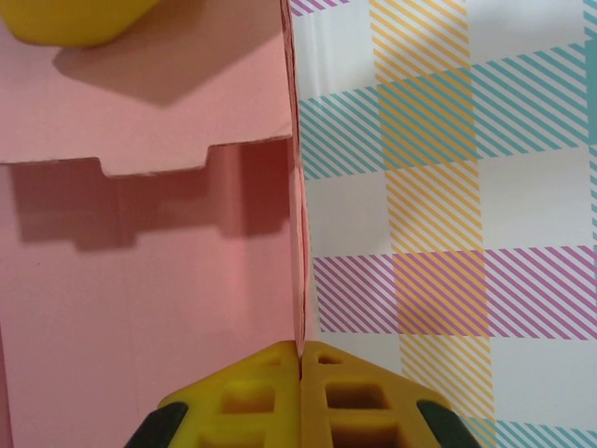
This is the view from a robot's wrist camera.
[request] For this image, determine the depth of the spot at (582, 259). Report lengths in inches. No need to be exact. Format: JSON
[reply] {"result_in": 13}
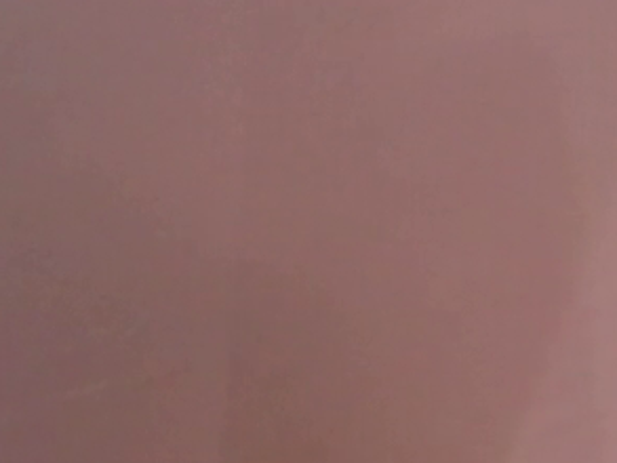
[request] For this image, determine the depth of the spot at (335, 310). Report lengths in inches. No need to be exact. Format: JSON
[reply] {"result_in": 4}
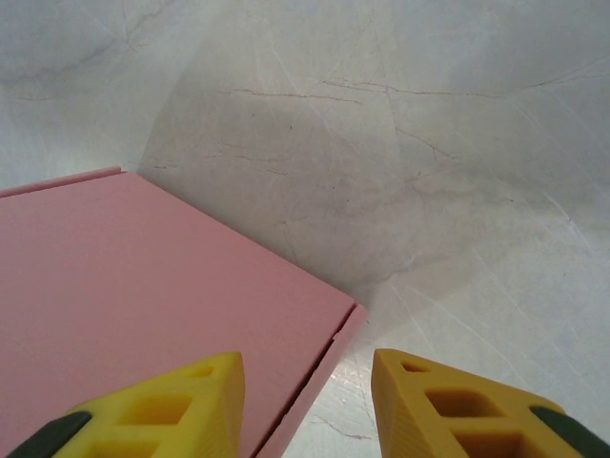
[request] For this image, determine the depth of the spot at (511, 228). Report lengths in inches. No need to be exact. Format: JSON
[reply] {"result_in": 6}
